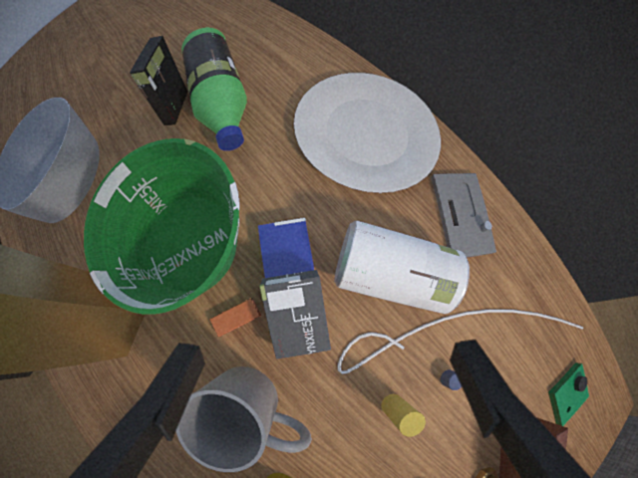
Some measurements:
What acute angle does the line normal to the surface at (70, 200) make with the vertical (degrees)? about 83°
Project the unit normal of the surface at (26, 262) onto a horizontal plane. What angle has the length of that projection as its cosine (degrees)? about 0°
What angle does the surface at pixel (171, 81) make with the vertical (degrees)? about 0°
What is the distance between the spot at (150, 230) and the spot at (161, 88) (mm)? about 176 mm
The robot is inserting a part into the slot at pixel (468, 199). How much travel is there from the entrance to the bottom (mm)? about 3 mm
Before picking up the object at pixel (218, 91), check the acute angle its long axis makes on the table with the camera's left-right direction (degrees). about 68°
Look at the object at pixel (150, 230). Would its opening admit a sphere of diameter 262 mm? no
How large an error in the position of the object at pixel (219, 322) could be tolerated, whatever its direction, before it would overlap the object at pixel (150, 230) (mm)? about 27 mm
